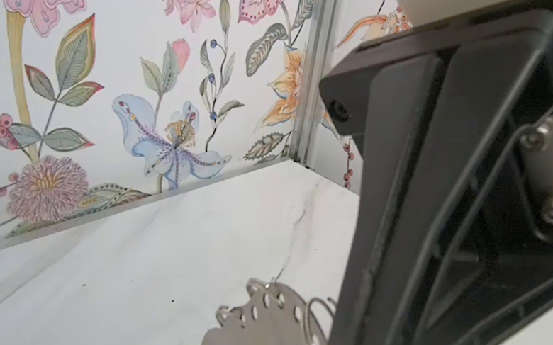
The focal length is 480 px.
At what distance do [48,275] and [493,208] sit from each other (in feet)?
1.668

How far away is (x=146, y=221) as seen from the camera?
64.3 centimetres

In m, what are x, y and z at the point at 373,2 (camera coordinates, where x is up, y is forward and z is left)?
(0.273, 0.816, -0.173)

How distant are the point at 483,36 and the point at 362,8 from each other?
2.518 ft

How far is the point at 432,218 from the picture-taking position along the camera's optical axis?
0.090 metres

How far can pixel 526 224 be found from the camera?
4.36 inches

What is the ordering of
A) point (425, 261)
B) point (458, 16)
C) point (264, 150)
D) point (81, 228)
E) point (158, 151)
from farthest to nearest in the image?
point (264, 150) → point (158, 151) → point (81, 228) → point (458, 16) → point (425, 261)

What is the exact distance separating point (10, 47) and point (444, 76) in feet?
1.721

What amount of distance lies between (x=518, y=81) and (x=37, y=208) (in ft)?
2.034

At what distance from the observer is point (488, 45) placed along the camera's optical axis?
103 mm

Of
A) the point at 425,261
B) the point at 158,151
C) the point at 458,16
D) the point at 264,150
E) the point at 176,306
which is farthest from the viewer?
the point at 264,150

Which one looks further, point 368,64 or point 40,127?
point 40,127

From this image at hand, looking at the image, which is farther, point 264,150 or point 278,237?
point 264,150

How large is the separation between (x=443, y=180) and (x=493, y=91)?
21 millimetres

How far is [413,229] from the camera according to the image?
91 mm

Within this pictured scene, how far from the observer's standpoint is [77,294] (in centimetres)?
50.6

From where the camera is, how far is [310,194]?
2.572 feet

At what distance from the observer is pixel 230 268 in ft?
1.897

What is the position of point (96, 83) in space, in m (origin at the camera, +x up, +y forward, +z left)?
(0.097, 0.614, 0.208)

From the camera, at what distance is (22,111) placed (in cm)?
56.2

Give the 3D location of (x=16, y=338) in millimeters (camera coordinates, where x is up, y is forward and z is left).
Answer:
(-136, 448, 220)

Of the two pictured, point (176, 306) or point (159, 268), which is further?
point (159, 268)

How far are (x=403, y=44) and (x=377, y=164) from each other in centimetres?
4.5
